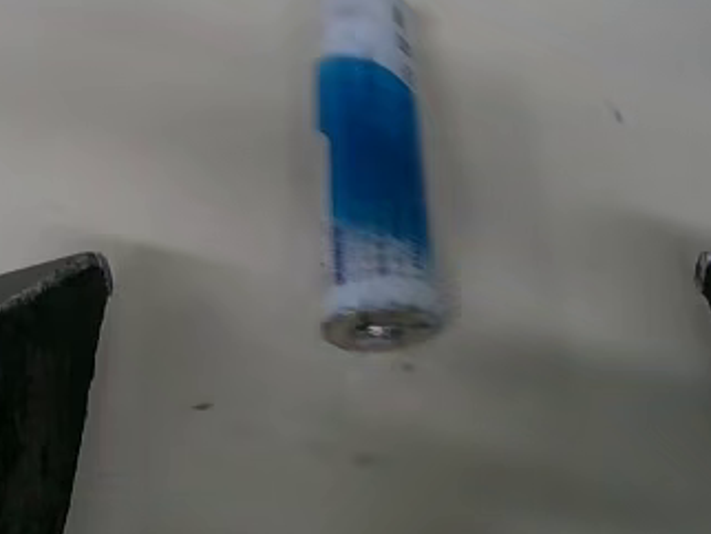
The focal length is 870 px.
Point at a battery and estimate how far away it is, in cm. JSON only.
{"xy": [380, 298], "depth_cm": 9.3}
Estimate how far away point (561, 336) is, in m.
0.10
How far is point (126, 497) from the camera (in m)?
0.09
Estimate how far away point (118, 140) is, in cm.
11.6
